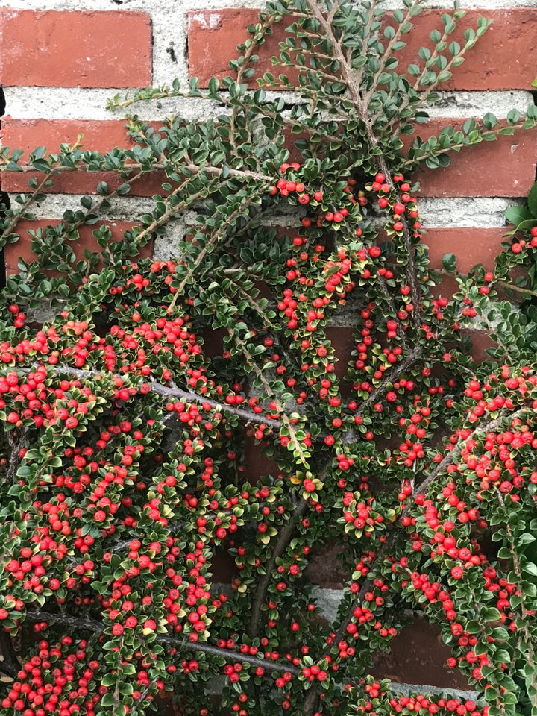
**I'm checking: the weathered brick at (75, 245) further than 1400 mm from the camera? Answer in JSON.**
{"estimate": false}

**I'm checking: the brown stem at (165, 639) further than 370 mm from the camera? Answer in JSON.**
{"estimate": true}

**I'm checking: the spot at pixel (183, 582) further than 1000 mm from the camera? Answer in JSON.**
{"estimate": false}

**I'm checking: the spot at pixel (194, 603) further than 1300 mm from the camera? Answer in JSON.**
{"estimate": false}

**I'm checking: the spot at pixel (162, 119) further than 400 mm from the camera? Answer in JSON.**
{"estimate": true}

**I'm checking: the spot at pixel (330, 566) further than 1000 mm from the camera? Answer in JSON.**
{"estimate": false}

